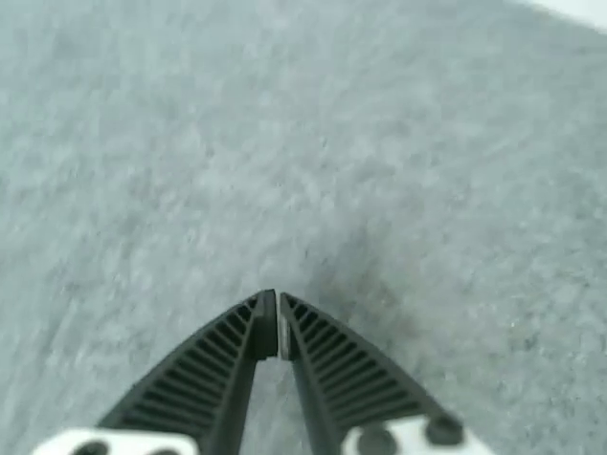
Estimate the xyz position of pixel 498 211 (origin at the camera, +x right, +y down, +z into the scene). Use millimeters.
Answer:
(132, -11, 294)

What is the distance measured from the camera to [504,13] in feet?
1.24

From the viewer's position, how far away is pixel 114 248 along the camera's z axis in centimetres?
22.9

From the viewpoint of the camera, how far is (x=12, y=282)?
0.696 feet

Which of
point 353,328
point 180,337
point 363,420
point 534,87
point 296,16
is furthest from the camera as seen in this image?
point 534,87

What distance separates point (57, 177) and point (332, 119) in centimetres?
16.9

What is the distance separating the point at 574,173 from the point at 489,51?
0.388 ft

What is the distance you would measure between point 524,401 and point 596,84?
0.28m

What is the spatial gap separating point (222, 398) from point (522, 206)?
274 millimetres

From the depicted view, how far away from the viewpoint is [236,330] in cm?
11.7

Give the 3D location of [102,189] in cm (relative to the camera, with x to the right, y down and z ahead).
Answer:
(-11.1, -2.1, 23.9)

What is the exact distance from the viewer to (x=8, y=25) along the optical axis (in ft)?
0.86

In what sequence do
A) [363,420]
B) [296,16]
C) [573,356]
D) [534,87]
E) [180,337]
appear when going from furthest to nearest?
[534,87], [296,16], [573,356], [180,337], [363,420]

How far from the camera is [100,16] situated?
279 mm

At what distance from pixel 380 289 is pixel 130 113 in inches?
7.16

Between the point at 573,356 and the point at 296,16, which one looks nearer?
the point at 573,356

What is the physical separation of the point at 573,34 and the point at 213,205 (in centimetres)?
36.2

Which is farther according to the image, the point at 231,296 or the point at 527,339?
the point at 527,339

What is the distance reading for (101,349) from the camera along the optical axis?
8.23 inches

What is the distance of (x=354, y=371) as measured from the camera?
0.09 meters

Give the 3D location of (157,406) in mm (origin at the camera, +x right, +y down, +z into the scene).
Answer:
(-28, 34, 83)

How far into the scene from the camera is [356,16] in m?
0.33

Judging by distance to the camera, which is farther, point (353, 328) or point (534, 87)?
point (534, 87)
